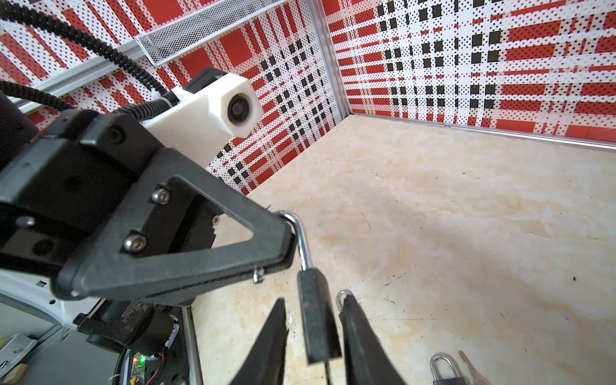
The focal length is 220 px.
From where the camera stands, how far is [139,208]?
0.312ft

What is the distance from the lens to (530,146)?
41.7cm

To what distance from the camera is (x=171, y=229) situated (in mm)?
104

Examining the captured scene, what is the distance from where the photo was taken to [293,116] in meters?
0.773

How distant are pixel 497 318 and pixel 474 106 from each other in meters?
0.466

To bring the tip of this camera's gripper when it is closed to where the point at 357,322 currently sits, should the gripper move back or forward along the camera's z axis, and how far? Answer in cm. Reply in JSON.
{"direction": "back", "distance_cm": 2.2}

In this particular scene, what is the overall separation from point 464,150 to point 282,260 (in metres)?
0.527

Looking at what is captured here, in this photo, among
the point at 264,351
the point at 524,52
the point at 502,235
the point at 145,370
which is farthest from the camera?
the point at 524,52

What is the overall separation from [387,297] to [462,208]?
20.1cm

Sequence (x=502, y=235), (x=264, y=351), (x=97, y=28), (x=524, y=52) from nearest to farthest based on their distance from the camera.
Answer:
(x=264, y=351), (x=502, y=235), (x=524, y=52), (x=97, y=28)

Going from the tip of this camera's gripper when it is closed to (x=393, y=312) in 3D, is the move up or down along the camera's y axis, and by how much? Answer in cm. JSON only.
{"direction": "down", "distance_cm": 11.5}

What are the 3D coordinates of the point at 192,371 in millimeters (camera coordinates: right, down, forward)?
(-196, 279, 351)

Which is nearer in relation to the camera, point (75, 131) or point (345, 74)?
point (75, 131)

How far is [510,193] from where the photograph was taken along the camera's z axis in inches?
14.35

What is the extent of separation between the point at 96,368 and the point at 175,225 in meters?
0.584

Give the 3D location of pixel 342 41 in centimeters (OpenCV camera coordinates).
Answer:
(9.9, -44.8, 70.2)

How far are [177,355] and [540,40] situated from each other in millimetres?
827

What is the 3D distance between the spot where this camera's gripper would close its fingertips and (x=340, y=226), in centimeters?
36.5

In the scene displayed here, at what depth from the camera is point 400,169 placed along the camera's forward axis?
50.8 centimetres

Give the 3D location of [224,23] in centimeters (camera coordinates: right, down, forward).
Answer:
(-21.9, -38.4, 53.7)

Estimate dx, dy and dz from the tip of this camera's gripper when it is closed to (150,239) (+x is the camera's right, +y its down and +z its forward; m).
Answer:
(-0.071, -0.029, 0.001)

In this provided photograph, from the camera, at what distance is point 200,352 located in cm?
37.4

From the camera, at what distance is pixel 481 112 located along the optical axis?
1.731ft

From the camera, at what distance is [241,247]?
9.0 cm

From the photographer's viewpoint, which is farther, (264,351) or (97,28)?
(97,28)

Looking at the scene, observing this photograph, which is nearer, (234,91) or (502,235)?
(234,91)

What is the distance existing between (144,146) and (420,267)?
1.202ft
